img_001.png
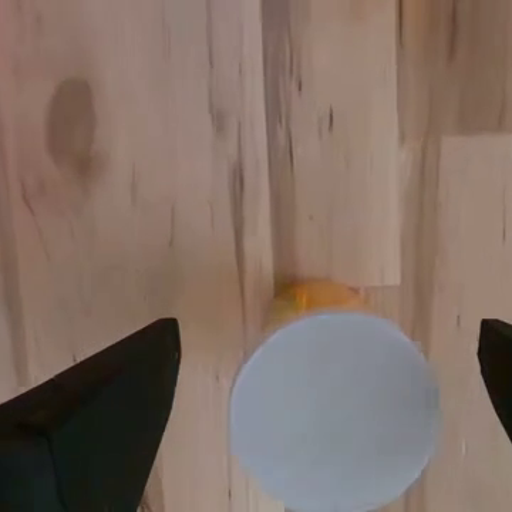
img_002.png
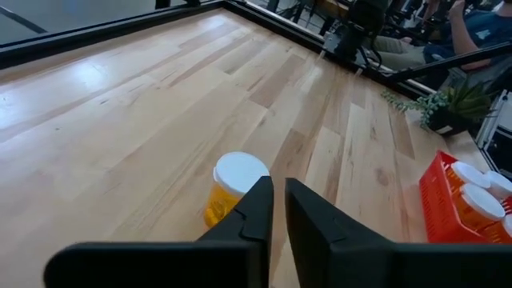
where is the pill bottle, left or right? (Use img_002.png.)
right

